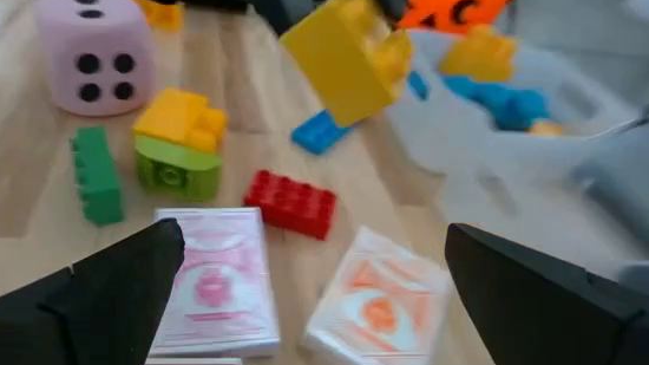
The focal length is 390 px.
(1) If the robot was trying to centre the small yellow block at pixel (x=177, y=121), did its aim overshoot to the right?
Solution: Yes
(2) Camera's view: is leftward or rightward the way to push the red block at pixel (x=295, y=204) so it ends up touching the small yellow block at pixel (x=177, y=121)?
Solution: Leftward
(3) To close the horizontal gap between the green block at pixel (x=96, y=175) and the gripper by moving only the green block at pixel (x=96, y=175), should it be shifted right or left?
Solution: Right
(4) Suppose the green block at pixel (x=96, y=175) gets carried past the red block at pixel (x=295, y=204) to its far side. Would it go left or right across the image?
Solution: Right
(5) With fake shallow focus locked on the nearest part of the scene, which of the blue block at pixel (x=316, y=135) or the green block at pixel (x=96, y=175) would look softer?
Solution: The blue block
